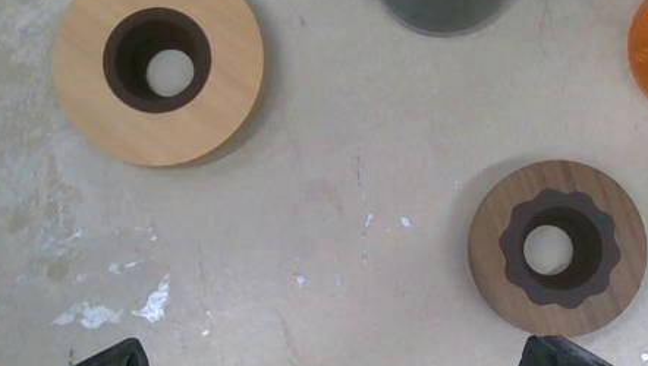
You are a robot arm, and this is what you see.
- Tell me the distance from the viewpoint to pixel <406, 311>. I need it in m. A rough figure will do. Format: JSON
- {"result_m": 0.37}
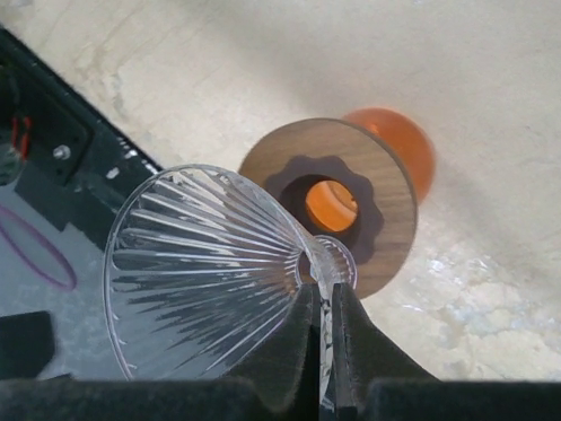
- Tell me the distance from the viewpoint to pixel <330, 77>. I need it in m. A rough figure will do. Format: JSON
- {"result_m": 0.38}
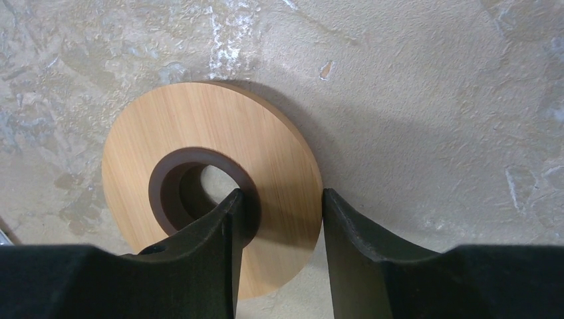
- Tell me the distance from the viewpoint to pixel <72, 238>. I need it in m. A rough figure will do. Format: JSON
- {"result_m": 0.22}
